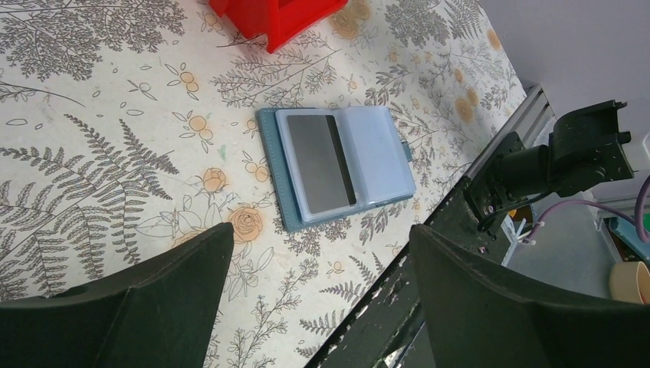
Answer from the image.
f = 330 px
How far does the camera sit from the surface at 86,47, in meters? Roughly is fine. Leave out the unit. 0.21
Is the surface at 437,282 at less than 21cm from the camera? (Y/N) Y
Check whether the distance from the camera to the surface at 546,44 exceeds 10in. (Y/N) Y
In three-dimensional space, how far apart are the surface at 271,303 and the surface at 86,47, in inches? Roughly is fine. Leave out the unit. 8
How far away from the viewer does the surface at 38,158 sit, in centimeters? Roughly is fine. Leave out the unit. 19
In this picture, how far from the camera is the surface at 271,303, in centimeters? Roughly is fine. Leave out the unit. 25
